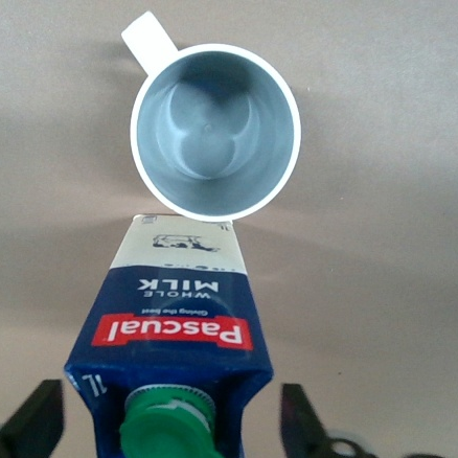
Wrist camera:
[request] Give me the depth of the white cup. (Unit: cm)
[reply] 28.0 centimetres.
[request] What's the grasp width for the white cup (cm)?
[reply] 7.7 centimetres.
